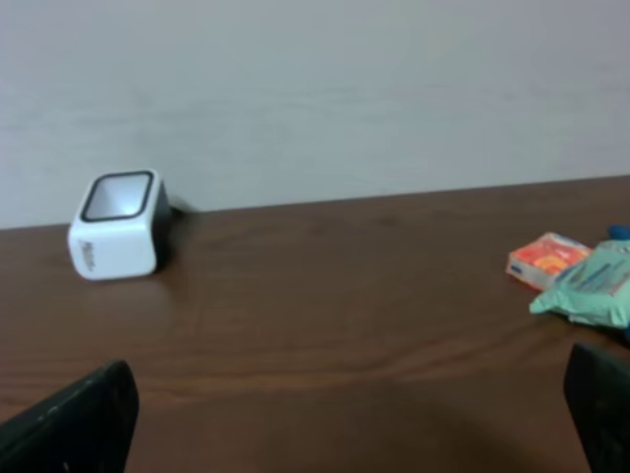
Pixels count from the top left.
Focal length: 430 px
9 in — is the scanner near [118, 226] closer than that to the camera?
no

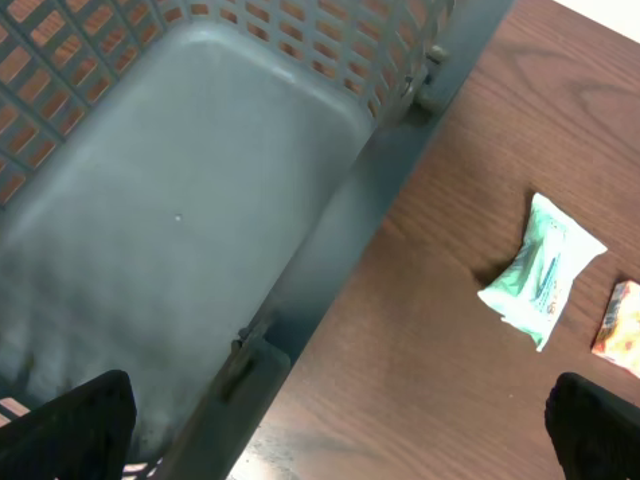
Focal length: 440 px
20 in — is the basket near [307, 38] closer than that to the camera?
yes

